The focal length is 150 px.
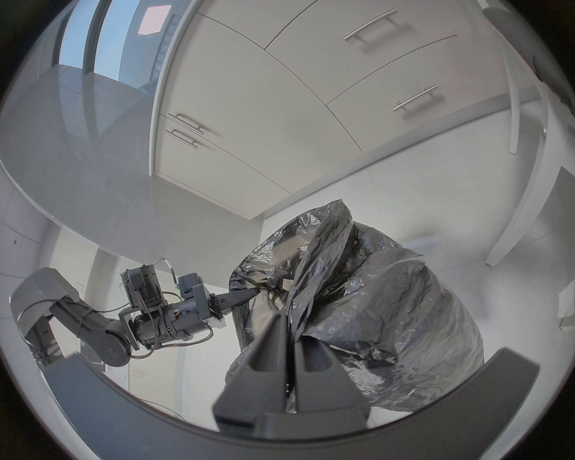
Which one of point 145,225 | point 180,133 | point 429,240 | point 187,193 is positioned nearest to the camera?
point 429,240

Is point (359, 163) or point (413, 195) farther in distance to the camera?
point (359, 163)

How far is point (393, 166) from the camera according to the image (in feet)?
1.581

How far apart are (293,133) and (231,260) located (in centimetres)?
69.7

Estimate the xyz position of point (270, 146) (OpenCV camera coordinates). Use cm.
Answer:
(-5.6, -28.9, 49.8)

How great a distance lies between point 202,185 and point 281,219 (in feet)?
1.565

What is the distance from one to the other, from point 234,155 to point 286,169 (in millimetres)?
211

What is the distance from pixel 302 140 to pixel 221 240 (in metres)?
0.652

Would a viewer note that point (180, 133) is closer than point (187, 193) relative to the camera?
Yes

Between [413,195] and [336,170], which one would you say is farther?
[336,170]

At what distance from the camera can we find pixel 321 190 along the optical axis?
74.9cm

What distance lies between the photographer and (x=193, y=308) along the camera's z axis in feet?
0.597

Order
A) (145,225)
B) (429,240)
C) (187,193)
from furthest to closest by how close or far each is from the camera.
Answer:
(187,193) > (145,225) > (429,240)

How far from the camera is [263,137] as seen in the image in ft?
1.527

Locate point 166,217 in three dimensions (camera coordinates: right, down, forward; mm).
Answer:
(-601, -61, 654)

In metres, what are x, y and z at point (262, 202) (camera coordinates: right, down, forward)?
(-0.130, -0.142, 0.806)

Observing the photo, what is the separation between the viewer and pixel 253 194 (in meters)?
0.753

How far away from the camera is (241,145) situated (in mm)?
503

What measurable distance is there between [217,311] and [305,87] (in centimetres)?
51.5

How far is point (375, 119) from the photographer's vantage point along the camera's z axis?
0.351 meters

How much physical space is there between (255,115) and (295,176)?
0.933 feet

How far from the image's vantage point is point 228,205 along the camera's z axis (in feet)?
2.811

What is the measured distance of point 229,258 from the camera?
2.710 ft
